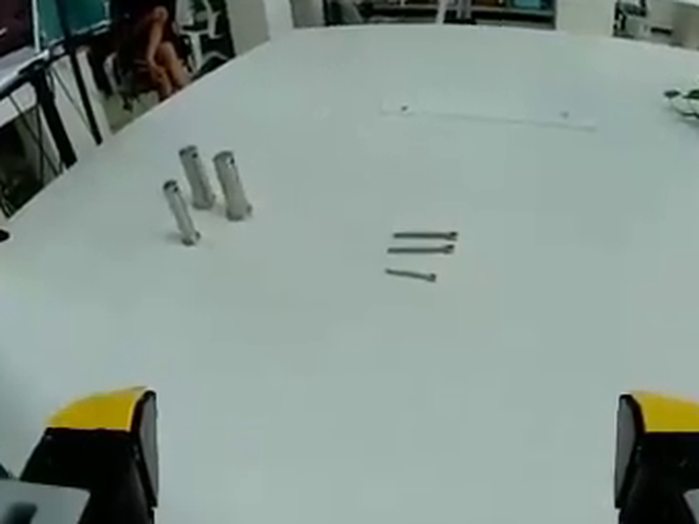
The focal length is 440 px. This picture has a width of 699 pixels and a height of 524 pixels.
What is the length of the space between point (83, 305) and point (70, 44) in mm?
1758

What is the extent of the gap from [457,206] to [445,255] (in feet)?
0.226

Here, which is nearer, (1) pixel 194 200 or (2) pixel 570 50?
(1) pixel 194 200

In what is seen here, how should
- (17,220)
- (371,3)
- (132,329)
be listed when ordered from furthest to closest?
(371,3)
(17,220)
(132,329)

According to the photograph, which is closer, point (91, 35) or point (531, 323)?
point (531, 323)

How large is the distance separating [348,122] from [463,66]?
295 millimetres

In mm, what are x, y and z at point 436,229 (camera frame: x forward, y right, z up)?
(364, 74, 27)

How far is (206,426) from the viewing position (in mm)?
246

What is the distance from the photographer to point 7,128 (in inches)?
70.22

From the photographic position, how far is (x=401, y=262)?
33.9 cm

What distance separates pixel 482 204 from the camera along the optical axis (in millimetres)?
381

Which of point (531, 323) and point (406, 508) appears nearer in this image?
point (406, 508)

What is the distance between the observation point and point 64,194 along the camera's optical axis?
0.510m

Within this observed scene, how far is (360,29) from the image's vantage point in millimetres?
1014

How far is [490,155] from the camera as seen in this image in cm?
44.9

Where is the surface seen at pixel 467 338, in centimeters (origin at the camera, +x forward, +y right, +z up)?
(27.5, 7.6, -5.1)

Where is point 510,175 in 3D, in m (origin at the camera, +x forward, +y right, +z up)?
(0.411, 0.163, 0.084)

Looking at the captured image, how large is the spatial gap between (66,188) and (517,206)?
58.1 centimetres

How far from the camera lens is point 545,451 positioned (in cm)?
20.6

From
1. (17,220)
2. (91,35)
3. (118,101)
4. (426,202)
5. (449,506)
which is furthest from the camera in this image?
(118,101)

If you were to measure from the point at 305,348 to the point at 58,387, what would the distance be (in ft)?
0.651

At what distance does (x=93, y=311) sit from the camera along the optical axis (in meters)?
0.332

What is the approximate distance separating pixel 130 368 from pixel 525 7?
5.129 m
